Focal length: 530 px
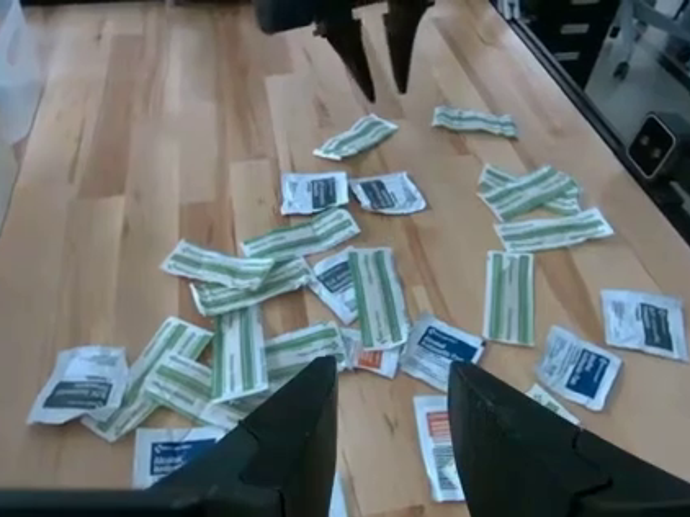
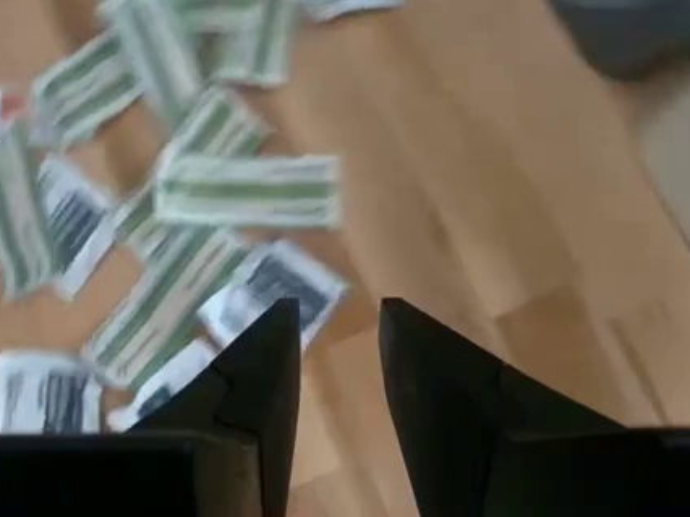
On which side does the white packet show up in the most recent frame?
left

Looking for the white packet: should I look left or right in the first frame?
right

